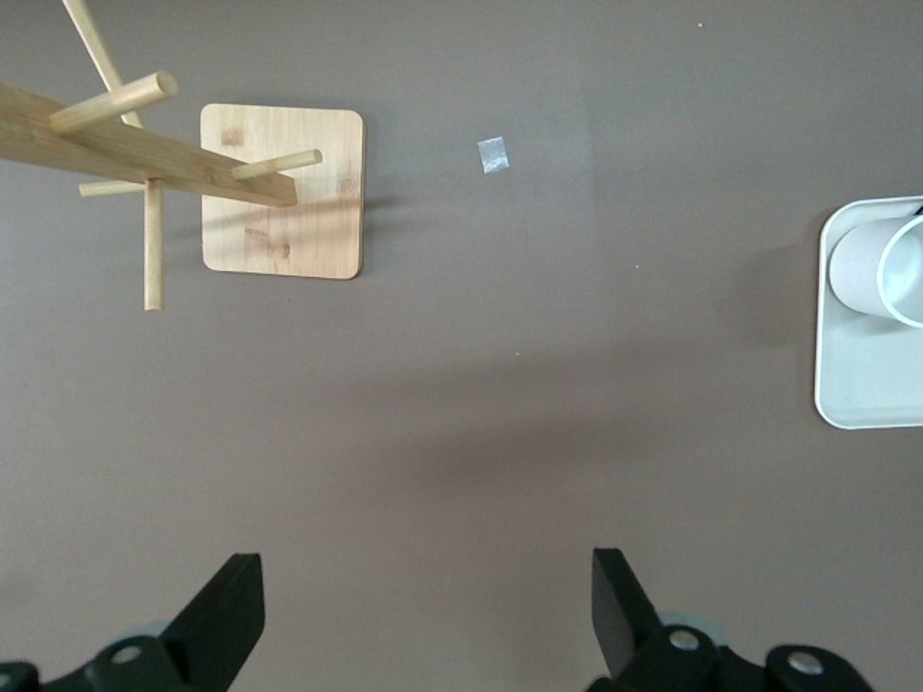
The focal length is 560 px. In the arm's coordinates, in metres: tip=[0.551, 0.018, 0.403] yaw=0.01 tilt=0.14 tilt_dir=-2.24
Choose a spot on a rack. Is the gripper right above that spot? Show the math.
Rack: at (281, 191)
Where the gripper would land: (491, 334)
Gap right in the picture ≈ -0.188 m
Gap up in the picture ≈ 0.142 m
Picture right, in the arm's axes = (cos(yaw), sin(yaw)) = (cos(0.01), sin(0.01)) = (1.000, 0.010)
Picture up, in the arm's axes = (-sin(yaw), cos(yaw)) = (-0.010, 1.000)
Move = gap right × picture right + gap up × picture up = -0.188 × (1.000, 0.010) + 0.142 × (-0.010, 1.000) = (-0.189, 0.140) m
Target = tip + move = (0.551, 0.018) + (-0.189, 0.140) = (0.362, 0.158) m
Length of the move = √((-0.189)² + 0.140²) = 0.235 m
Lined up (within 0.02 m)? 0.235 ≥ 0.02, so no
